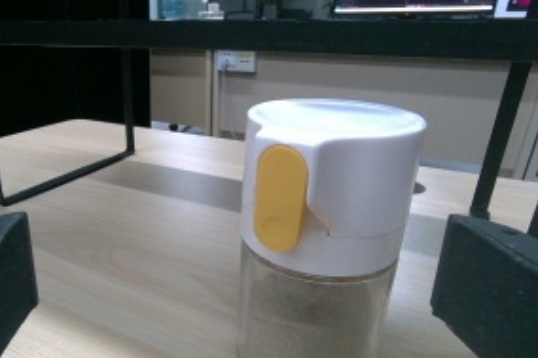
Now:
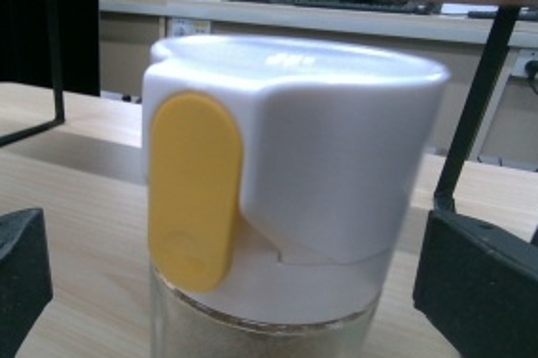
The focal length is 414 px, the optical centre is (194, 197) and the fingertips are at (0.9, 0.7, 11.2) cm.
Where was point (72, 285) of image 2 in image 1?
[164, 281]
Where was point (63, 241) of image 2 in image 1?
[152, 250]
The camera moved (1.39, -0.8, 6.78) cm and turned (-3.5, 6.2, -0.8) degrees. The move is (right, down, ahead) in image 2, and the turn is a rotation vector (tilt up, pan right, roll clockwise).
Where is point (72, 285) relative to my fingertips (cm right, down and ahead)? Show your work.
Match in image 1: (164, 281)
Lens distortion: small
Without the rotation = (164, 281) rotated by (3.5, -6.2, 0.8) degrees = (118, 255)
Parallax in x = 118 - 72 = 46 px
Pixels from centre = 118 - 194 = -76 px
Depth = (focal length × move right - pixels from centre × move ahead) / parallax = (414 × 1.39 - (-76) × 6.78) / 46 = (575.46 - (-515.28)) / 46 = 1090.74 / 46 = 23.7 cm
Right of the camera = (x - centre x) × depth / focal length = (72 - 194) × 23.7 / 414 = -7.0 cm
Down from the camera = (y - centre y) × depth / focal length = (285 - 197) × 23.7 / 414 = 5.0 cm
From the fingertips = (right, down, depth) - fingertips = (-7.0, 5.0, 23.7) - (0.9, 0.7, 11.2) = (-7.9, 4.3, 12.5) cm
Between the fingers? no
